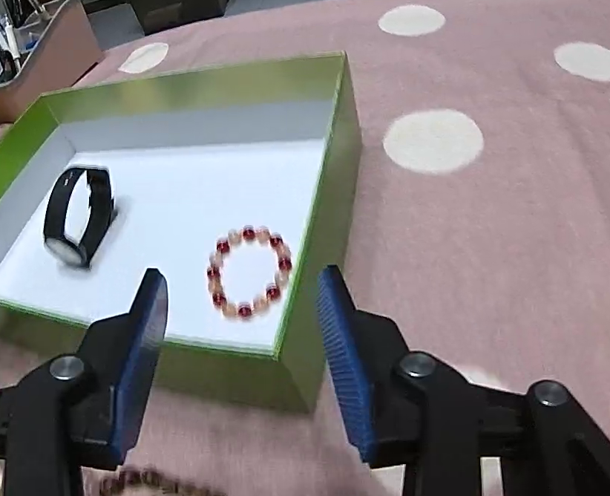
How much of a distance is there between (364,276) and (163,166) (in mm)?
194

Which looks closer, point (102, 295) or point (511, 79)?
point (102, 295)

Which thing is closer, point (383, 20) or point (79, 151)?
point (79, 151)

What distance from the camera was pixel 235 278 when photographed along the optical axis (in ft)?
0.888

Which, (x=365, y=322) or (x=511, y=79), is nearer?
(x=365, y=322)

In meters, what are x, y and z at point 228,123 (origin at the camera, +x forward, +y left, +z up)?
(0.335, 0.058, 0.094)

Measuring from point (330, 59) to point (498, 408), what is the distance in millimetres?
250

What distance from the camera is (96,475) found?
20.2 centimetres

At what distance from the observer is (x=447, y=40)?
1.293ft

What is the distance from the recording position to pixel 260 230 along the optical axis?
28.7 cm

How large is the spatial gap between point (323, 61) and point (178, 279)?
16.8 cm

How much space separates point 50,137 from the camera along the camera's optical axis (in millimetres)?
358

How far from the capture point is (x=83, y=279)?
292 mm

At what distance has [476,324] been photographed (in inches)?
8.81

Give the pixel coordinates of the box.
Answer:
(349, 142)

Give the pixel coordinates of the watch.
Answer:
(78, 220)

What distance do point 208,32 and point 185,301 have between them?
0.370 metres

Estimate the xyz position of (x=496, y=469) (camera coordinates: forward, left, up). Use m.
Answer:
(0.176, -0.087, -0.102)

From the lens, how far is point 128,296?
0.909ft
